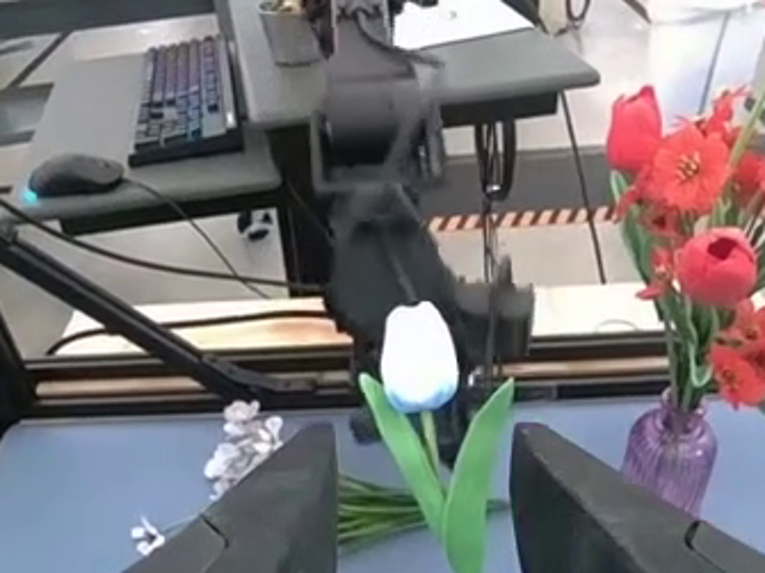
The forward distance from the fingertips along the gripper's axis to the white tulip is 28.2 centimeters.
